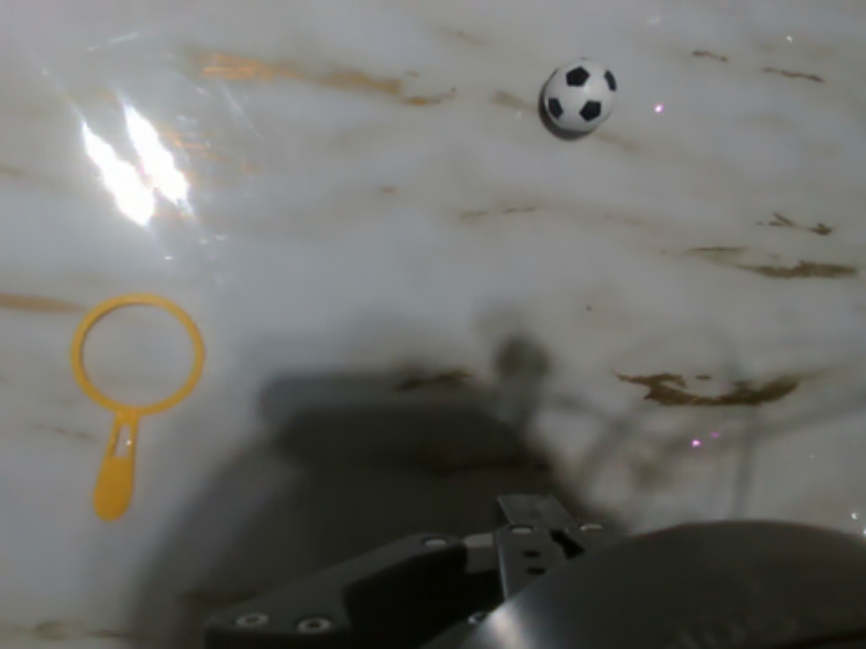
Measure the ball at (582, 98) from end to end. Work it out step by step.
Physical span ≈ 3.4 cm
Edges: (552, 76), (607, 117)
Span in the image = √((607 − 552)² + (117 − 76)²) = 69 px
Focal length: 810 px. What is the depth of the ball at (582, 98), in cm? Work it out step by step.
Depth = focal length × physical span / span in the image = 810 × 3.4 / 69 = 39.9 cm
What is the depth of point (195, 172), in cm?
39.4
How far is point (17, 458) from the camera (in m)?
0.388
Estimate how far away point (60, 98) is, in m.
0.379
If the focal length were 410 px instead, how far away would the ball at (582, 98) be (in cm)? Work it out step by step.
Depth = focal length × physical span / span in the image = 410 × 3.4 / 69 = 20.2 cm
